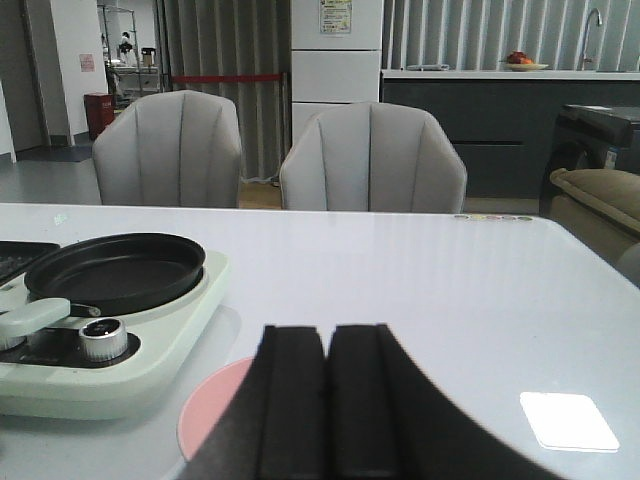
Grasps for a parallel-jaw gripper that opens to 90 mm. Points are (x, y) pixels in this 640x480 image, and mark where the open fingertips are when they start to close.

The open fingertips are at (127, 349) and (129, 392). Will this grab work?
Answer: No

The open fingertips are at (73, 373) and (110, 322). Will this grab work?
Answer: Yes

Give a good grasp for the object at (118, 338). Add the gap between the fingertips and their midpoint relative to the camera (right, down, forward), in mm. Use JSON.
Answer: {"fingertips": [[64, 354], [142, 337]], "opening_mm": 55, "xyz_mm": [-163, 90, 381]}

